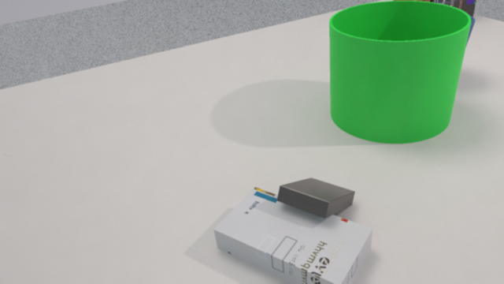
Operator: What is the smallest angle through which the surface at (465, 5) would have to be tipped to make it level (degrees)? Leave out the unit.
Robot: 90
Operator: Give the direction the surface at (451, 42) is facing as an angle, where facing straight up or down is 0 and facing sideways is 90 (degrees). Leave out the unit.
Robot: 89
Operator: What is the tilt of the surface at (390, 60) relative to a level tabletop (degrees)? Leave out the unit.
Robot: 89
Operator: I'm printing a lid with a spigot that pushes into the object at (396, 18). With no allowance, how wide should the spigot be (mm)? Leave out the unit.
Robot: 159
